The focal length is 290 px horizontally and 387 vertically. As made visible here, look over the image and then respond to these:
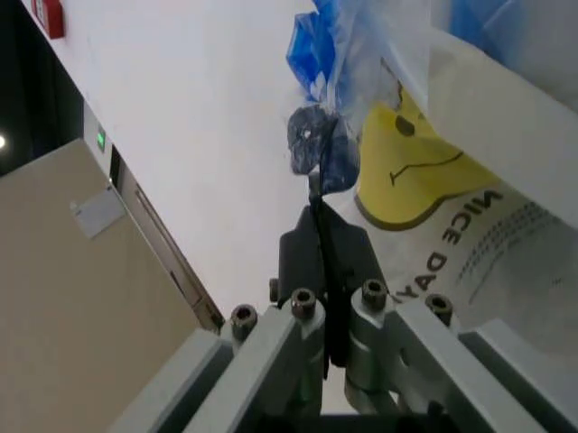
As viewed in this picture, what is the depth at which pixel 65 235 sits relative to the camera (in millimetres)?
1888

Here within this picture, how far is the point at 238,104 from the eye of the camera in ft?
1.90

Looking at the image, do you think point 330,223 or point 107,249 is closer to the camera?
point 330,223

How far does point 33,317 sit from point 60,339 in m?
0.17

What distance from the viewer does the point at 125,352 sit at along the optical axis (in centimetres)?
184.7

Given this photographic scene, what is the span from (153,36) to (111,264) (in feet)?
5.52

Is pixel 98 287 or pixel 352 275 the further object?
pixel 98 287

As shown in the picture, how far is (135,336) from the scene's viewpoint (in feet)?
6.25

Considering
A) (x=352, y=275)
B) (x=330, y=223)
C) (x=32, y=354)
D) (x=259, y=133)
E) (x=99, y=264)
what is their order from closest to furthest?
(x=352, y=275) → (x=330, y=223) → (x=259, y=133) → (x=32, y=354) → (x=99, y=264)

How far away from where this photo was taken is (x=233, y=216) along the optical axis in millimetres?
716

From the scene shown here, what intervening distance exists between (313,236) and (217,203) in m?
0.64

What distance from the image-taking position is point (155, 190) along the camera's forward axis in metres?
0.88

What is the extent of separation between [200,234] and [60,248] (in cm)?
156.5

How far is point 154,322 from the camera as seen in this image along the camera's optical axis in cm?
200.1

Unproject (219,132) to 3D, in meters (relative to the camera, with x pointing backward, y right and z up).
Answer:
(-0.637, -0.140, 0.142)

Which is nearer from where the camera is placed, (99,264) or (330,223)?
(330,223)

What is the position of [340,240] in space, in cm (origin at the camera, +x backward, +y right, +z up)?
(-11.8, 2.2, -0.6)

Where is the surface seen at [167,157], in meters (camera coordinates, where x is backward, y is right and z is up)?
(-0.781, -0.311, 0.124)

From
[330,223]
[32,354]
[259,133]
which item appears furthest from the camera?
[32,354]

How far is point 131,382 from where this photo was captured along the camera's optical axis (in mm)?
1808

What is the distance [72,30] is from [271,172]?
27.51 inches

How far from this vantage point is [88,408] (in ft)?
5.45

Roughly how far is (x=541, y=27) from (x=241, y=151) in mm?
482
